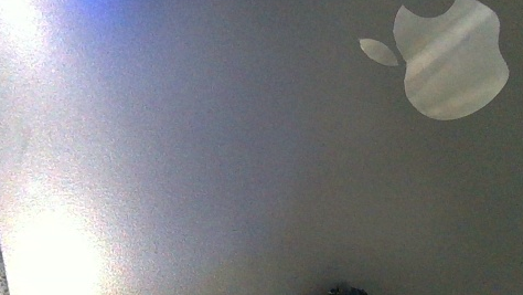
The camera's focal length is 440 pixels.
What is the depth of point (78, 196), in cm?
9.6
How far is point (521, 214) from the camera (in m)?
0.107
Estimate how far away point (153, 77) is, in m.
0.100
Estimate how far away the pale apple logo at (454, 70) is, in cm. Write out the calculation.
True span ≈ 2.6 cm
Opposite edges: (443, 14), (464, 115)
Apparent span = √((464 - 443)² + (115 - 14)²) = 103 px
Depth = focal length · true span / apparent span = 440 · 2.6 / 103 = 11.1 cm
